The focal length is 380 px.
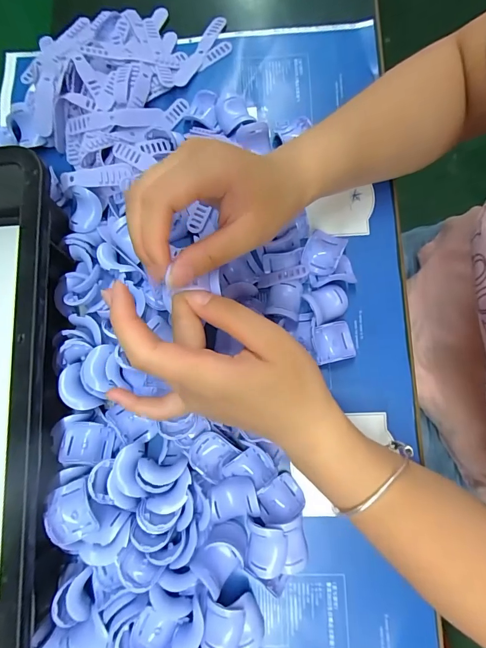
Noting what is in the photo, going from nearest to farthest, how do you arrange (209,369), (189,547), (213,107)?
(209,369), (189,547), (213,107)

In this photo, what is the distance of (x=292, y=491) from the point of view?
292mm

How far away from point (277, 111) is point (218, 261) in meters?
0.225

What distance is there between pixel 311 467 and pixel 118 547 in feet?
0.494

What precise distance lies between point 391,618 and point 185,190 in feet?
1.087

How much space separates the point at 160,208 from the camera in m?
0.190

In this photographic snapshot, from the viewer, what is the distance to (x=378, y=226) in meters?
0.330

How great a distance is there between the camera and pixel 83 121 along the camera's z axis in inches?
13.53

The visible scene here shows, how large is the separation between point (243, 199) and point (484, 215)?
0.168m

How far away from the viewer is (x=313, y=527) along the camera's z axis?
292 mm

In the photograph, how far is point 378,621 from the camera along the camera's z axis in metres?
0.279

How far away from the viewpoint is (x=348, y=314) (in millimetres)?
319

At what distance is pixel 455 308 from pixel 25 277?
381 mm

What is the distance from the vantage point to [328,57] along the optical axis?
1.219 feet

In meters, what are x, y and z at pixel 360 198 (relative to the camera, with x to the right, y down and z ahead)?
(0.106, -0.113, 0.338)

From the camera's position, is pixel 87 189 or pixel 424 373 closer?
pixel 87 189

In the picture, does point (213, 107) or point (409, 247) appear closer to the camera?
point (213, 107)

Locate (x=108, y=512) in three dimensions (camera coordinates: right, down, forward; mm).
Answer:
(-98, 137, 273)

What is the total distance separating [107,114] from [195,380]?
286mm

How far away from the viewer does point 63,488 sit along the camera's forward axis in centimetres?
27.3

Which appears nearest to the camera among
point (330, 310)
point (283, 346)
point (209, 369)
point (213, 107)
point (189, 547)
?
point (209, 369)

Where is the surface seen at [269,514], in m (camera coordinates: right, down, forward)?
(0.020, 0.148, 0.293)
